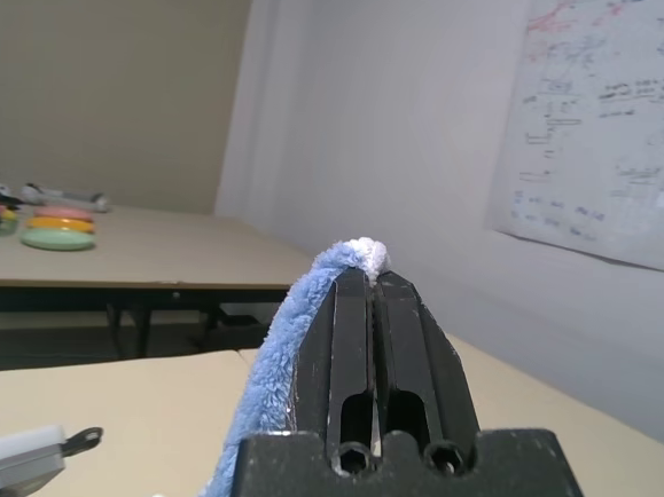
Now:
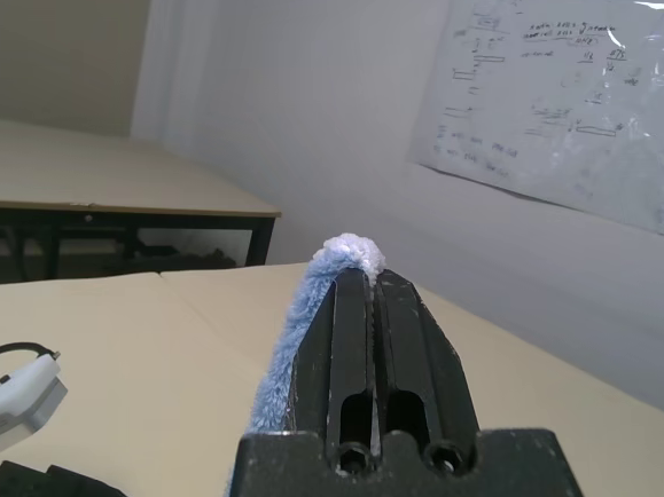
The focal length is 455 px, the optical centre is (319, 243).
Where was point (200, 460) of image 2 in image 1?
out of view
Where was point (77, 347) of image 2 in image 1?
[159, 427]
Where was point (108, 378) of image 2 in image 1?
[186, 460]
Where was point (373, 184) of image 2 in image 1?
[449, 253]
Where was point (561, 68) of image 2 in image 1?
[645, 126]
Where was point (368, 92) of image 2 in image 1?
[439, 162]
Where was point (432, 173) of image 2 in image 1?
[512, 240]
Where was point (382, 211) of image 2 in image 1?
[460, 280]
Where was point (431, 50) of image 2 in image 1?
[501, 118]
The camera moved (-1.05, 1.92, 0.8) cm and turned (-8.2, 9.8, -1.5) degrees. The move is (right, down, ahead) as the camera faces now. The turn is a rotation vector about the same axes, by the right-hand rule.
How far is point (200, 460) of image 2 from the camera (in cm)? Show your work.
Match in image 1: out of view, so can't triangulate
Depth ≈ 42.3 cm
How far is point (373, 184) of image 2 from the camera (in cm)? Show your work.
Match in image 1: (449, 253)
Lens distortion: small
Corrected for the turn = (449, 253) rotated by (8.2, -9.8, 1.5) degrees = (369, 191)
Disparity in y = 191 − 184 = 7 px, too small to triangulate
Depth ≈ 141.1 cm
